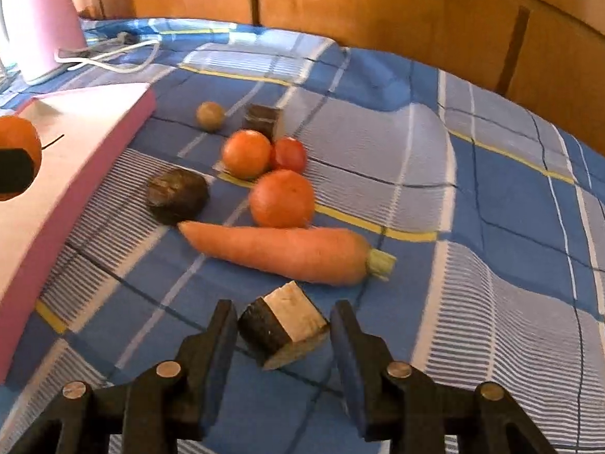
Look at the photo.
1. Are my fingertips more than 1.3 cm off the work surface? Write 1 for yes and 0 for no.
1
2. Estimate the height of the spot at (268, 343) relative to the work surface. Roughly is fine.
about 4 cm
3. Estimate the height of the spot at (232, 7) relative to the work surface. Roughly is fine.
about 6 cm
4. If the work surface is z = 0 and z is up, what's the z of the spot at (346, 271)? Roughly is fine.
about 2 cm
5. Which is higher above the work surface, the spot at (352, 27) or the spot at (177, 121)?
the spot at (352, 27)
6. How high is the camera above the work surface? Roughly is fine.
about 15 cm
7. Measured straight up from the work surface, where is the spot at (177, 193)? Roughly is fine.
about 2 cm
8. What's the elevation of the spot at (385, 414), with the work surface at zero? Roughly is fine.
about 7 cm
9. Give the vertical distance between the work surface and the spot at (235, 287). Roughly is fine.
about 0 cm
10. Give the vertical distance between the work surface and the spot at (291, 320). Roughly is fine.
about 4 cm
